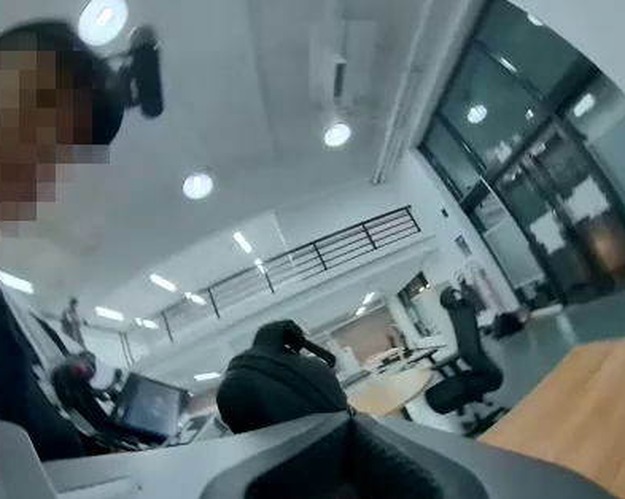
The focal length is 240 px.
The camera is separated from pixel [331, 143] by 4.53 m.
The camera is separated from pixel [404, 199] by 5.56 m.
The camera is separated from pixel [528, 288] by 3.10 m.
